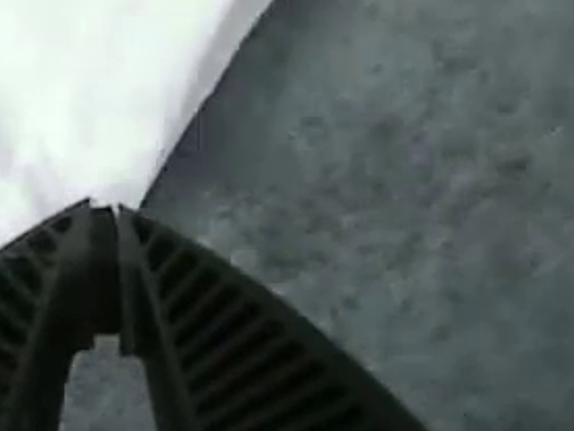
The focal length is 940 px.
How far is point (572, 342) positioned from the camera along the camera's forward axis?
20.5 centimetres

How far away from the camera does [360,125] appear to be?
17.5cm

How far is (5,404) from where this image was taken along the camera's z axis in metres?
0.09

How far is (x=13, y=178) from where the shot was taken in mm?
154

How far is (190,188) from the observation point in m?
0.17

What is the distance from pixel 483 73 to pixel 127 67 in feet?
0.22

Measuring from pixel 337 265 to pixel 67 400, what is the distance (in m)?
0.06

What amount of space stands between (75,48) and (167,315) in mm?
60

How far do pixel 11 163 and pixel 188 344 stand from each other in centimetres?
6.4

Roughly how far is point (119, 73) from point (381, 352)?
3.11 inches

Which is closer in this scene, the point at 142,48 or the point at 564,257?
the point at 142,48

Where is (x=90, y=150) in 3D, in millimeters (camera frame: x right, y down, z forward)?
(-33, -10, 155)

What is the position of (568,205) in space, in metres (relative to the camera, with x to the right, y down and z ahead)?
(0.054, -0.002, 0.192)

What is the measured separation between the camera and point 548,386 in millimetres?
207

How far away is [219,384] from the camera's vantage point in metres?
0.10

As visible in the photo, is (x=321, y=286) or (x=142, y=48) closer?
(x=142, y=48)

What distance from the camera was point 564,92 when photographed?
7.20 inches

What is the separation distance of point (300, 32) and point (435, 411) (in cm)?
8.5

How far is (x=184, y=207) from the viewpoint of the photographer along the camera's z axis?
17.2 centimetres

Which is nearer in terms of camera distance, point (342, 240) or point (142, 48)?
point (142, 48)

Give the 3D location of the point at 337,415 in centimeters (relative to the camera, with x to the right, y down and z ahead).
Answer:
(0.5, 1.9, 9.5)
